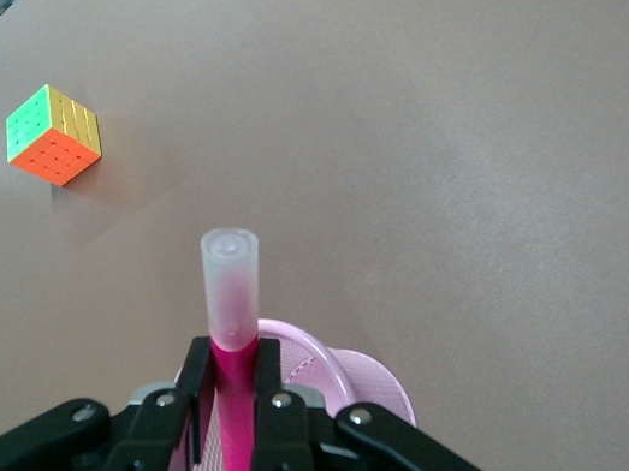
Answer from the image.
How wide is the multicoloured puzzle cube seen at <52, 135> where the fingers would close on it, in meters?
0.088
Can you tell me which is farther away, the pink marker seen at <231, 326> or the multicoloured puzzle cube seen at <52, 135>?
multicoloured puzzle cube
